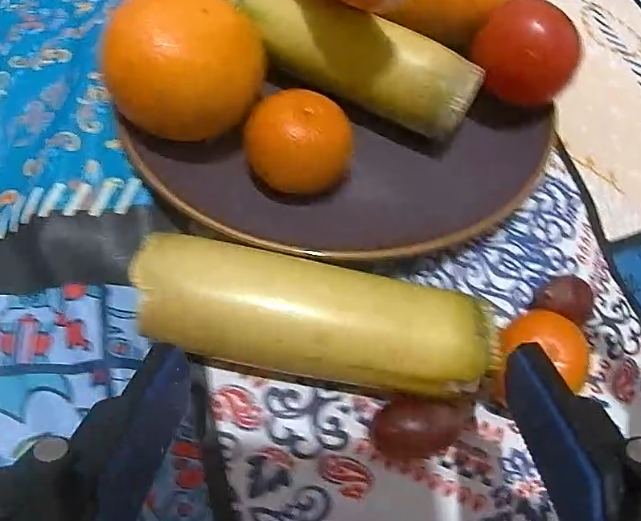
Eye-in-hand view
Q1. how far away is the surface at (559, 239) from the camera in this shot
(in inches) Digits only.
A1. 7.3

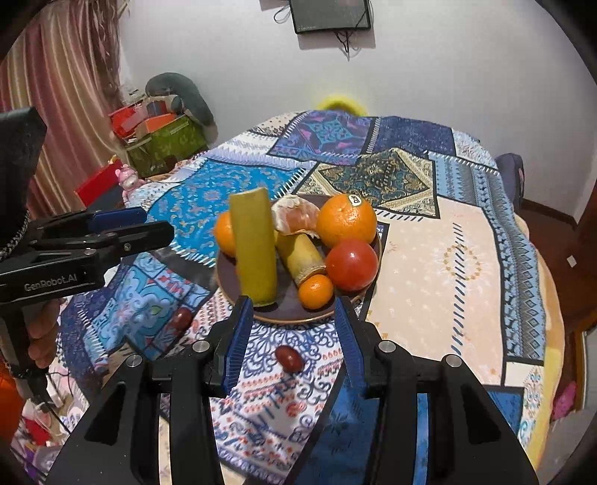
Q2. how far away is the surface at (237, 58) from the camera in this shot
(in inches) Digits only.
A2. 40.7

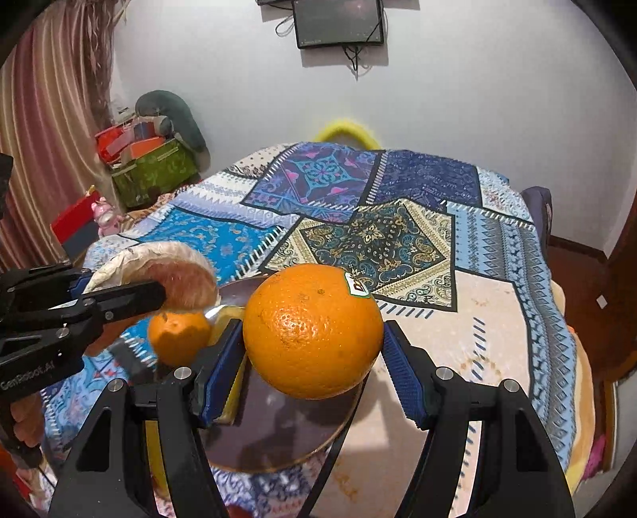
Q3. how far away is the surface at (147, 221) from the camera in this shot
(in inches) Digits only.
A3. 16.2

